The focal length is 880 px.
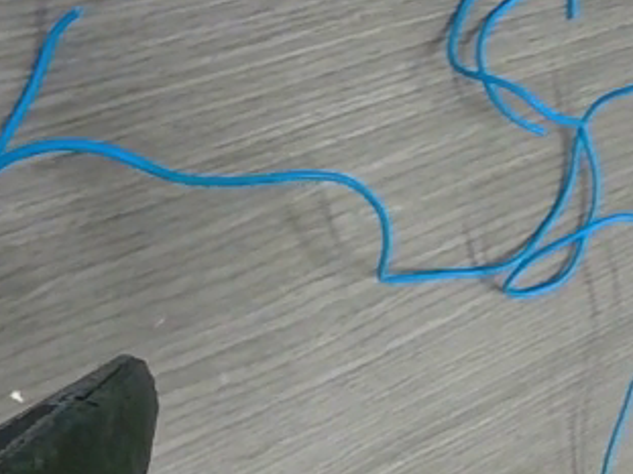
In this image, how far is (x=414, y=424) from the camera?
0.260m

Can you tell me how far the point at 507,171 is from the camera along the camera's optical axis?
0.261 meters

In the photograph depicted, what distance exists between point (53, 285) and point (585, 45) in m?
0.168

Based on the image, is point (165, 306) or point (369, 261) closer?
point (165, 306)

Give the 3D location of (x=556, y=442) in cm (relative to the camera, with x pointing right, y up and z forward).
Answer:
(8.0, -6.8, 28.3)

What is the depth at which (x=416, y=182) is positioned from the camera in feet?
0.818

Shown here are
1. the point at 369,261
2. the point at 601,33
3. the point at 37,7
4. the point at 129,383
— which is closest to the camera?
the point at 129,383

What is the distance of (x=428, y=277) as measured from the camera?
25.4 centimetres

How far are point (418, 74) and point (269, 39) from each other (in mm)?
44

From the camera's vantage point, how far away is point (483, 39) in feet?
0.811

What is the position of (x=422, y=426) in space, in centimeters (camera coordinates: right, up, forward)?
(3.2, -5.7, 26.1)

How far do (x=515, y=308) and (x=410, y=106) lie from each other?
73 millimetres

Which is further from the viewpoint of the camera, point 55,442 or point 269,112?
point 269,112

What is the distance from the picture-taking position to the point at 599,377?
0.288 m

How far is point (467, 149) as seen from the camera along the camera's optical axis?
0.254m

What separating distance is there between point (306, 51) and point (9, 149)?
0.076m

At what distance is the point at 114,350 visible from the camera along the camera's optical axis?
0.730 ft

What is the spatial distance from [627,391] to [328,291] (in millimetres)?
122

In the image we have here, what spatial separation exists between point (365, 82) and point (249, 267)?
0.059 m

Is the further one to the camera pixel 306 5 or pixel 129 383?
pixel 306 5

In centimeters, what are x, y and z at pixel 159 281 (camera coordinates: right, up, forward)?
(-3.8, -1.1, 22.5)

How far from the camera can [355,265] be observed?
245 millimetres

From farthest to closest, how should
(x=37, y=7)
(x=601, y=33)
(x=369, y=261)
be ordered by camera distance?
1. (x=601, y=33)
2. (x=369, y=261)
3. (x=37, y=7)
